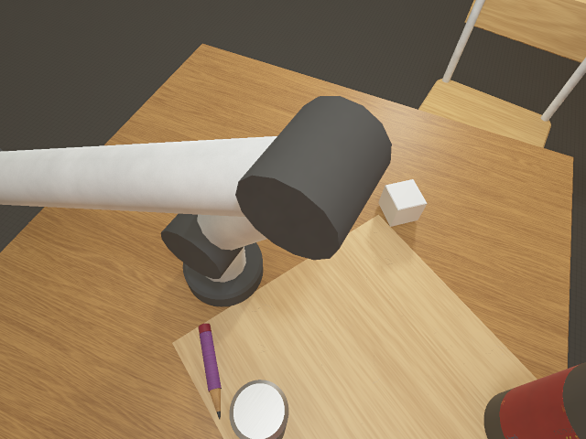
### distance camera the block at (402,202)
About 58.4 cm from the camera.

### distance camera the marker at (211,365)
About 47.8 cm from the camera.

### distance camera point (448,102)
About 144.3 cm from the camera.

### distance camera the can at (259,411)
About 34.6 cm from the camera.

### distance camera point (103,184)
About 35.0 cm from the camera.

